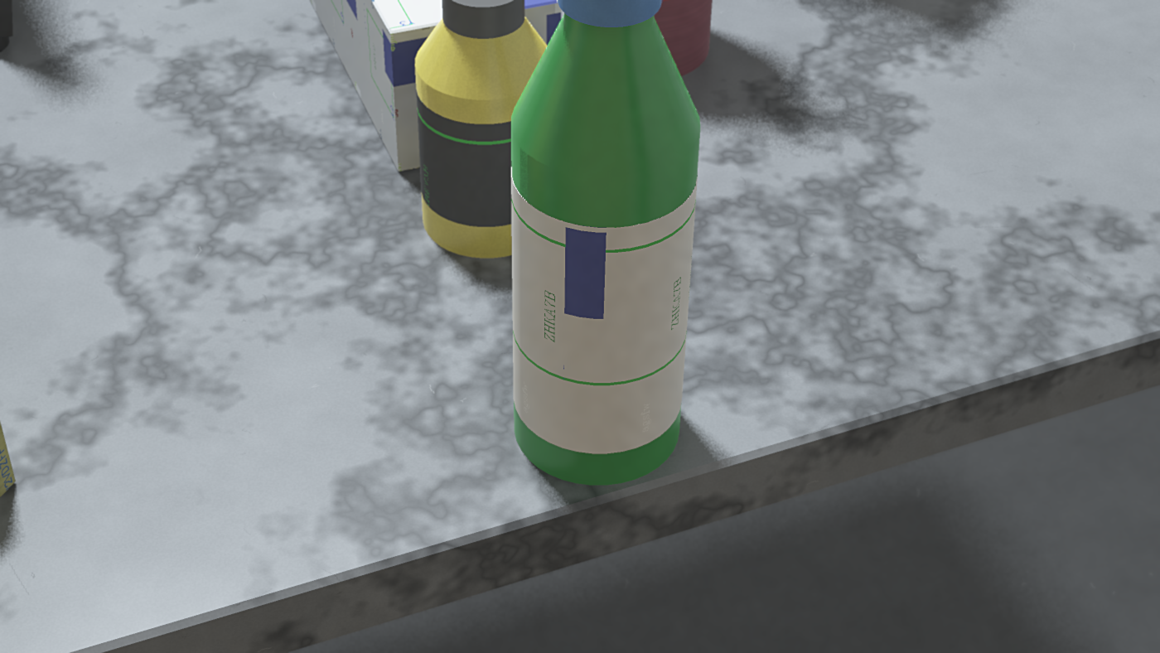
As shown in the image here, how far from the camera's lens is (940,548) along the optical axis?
1.764 metres

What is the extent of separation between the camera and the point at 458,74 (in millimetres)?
672

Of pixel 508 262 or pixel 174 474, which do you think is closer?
pixel 174 474

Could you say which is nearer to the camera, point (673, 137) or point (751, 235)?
point (673, 137)

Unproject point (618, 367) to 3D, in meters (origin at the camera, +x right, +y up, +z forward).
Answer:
(0.012, -0.013, 0.595)

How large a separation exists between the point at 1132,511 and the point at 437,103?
1.291m

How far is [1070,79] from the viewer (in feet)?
2.694

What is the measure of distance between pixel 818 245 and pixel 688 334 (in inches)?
2.95

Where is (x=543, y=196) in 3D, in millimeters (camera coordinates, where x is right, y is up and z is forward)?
(-11, 39, 559)

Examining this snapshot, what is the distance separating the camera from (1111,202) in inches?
29.65

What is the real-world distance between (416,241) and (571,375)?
0.150 m

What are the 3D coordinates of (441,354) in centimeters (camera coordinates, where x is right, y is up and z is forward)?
(-5.0, -1.0, 67.8)

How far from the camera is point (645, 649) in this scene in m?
1.667

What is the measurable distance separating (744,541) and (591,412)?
1182 mm

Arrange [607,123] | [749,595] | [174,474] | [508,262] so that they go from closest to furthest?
[607,123] < [174,474] < [508,262] < [749,595]

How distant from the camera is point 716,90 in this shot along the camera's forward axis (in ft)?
2.657

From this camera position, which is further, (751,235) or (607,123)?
(751,235)

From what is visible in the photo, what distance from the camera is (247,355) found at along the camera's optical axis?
67.6 cm

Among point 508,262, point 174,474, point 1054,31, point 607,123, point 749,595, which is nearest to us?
point 607,123

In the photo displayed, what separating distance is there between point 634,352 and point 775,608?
3.775ft

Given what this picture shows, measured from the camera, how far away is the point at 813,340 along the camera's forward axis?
0.687 metres

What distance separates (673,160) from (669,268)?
41 millimetres

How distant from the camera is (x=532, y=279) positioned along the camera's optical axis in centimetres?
58.4
